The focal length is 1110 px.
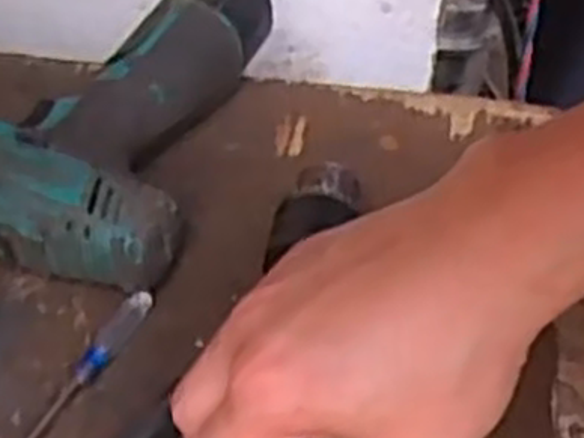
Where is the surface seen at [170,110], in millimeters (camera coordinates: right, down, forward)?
(-60, -54, 554)

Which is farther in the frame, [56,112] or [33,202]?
[56,112]

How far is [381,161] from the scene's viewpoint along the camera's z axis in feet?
1.88

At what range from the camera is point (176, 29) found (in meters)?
0.56

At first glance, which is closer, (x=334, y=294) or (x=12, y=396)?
(x=334, y=294)

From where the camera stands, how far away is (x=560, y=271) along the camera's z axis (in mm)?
312

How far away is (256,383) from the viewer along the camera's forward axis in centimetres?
32.1

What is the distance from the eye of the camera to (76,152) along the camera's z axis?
515mm

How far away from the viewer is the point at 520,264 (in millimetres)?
310

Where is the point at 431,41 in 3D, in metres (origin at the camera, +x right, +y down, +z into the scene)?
(0.081, -0.102, 0.651)

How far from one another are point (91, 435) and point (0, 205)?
0.363 ft

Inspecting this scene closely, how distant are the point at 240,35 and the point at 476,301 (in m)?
0.30

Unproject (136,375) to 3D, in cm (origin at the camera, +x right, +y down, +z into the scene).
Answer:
(-7.0, 7.0, 49.1)

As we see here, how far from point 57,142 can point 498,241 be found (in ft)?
0.89

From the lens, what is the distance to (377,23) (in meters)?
0.65

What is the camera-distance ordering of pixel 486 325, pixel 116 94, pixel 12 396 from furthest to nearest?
pixel 116 94, pixel 12 396, pixel 486 325

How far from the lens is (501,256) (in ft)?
1.02

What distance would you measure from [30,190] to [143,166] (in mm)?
86

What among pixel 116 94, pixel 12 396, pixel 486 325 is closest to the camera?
pixel 486 325

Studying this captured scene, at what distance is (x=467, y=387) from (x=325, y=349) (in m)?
0.04

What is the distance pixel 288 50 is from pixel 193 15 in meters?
0.13

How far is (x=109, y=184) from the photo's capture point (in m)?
0.50

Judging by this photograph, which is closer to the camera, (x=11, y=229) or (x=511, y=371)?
(x=511, y=371)
